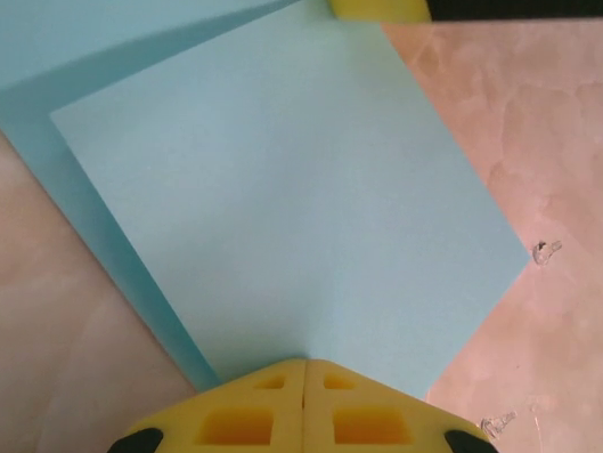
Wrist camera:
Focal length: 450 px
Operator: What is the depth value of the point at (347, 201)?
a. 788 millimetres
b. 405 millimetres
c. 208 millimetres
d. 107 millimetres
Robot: d
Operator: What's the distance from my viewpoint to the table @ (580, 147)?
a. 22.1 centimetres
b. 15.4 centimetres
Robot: b
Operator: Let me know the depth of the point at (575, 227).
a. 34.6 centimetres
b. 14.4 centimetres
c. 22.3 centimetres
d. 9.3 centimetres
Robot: b
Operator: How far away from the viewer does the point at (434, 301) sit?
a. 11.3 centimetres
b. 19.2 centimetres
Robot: a
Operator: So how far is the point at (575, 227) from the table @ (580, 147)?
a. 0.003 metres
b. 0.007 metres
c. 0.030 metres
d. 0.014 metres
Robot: c
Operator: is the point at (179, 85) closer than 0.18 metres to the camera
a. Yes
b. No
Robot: a
